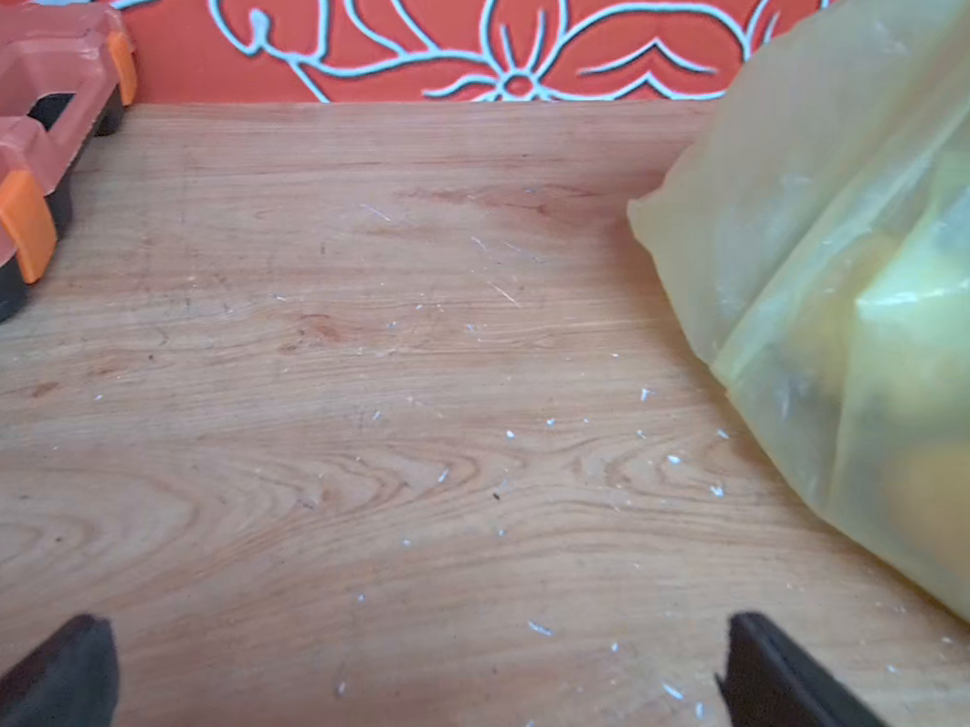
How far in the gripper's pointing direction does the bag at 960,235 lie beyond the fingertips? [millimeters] 93 mm.
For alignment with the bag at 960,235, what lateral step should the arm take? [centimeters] 14.7 cm to the right.
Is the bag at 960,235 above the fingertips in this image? Yes.
